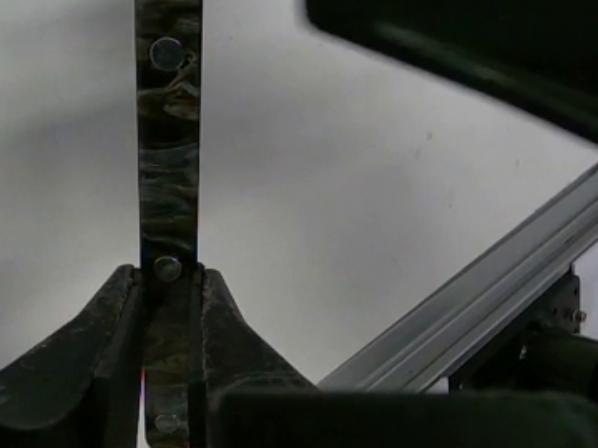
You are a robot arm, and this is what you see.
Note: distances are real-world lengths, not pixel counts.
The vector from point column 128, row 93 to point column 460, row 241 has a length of 0.287 m.
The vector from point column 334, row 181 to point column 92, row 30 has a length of 0.164 m.
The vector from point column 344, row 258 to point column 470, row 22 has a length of 0.296 m.
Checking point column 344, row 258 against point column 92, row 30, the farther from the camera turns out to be point column 344, row 258.
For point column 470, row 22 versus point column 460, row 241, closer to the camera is point column 470, row 22.
